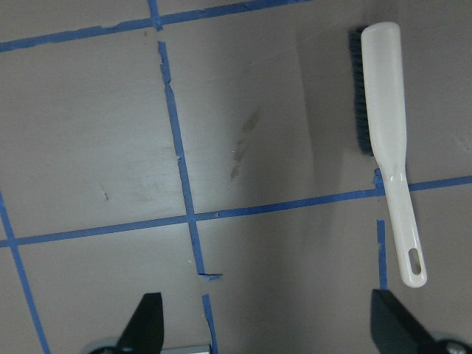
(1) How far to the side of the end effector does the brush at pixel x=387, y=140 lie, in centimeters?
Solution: 14.2cm right.
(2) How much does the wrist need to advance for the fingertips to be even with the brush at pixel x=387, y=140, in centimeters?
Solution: 20.7cm.
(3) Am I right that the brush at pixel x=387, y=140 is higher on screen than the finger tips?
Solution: Yes.
